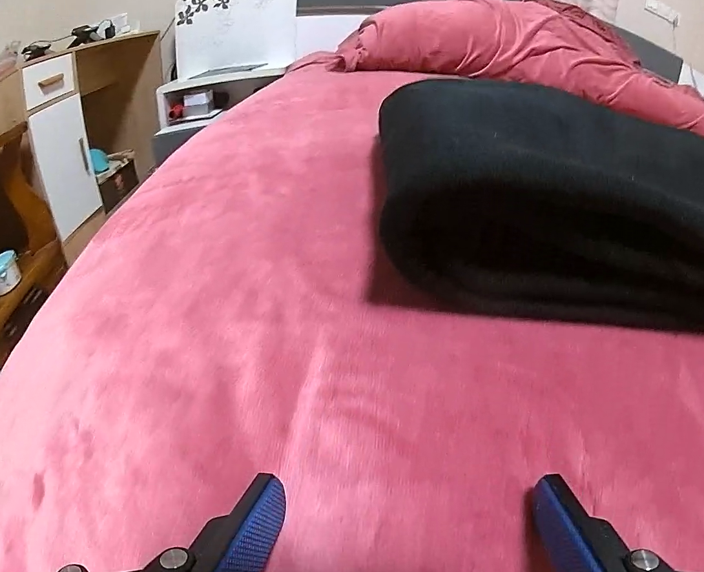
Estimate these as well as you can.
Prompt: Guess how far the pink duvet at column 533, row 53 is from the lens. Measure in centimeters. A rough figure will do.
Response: Close to 85 centimeters.

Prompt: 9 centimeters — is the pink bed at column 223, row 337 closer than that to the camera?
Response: no

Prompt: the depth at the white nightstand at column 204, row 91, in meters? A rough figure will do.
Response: Its depth is about 1.43 meters.

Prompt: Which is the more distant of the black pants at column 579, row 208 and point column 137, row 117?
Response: Point column 137, row 117 is further.

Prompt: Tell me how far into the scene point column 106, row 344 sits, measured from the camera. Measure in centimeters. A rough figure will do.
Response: It's about 16 centimeters away.

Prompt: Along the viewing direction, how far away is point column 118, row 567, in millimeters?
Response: It's roughly 82 millimeters from the lens.

